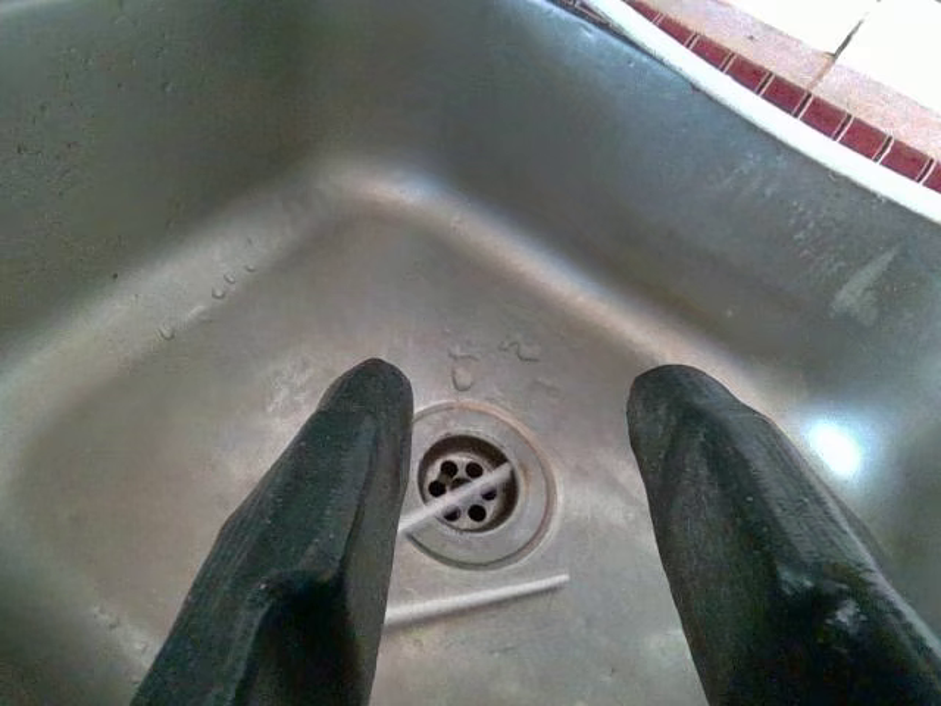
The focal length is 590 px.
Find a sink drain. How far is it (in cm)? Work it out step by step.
Pixel: (462, 441)
Edge pixels: (471, 567), (490, 408)
Apparent size = √((490 − 471)² + (567 − 408)²) = 160 px
Real size ≈ 8.4 cm
Depth = focal length × real size / apparent size = 590 × 8.4 / 160 = 31.0 cm
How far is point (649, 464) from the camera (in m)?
0.09
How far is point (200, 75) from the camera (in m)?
0.26
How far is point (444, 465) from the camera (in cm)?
30.0
